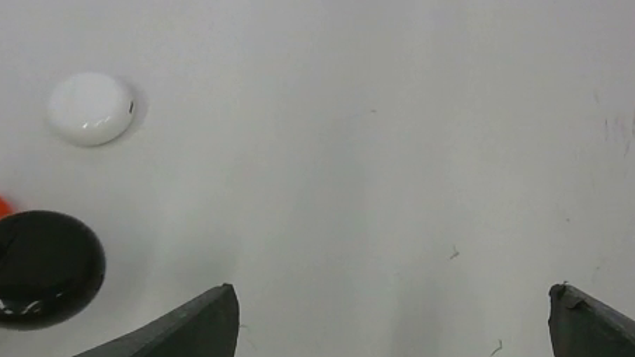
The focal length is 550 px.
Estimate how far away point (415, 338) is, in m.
0.289
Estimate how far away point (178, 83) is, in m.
0.349
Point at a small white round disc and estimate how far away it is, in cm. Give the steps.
Position in the image: (93, 105)
Edge pixels: (48, 109), (133, 109)
Apparent size = 133 - 48 = 85 px
Physical size ≈ 4.7 cm
Distance = focal length * physical size / apparent size = 550 * 4.7 / 85 = 30.4 cm
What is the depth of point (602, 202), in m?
0.326
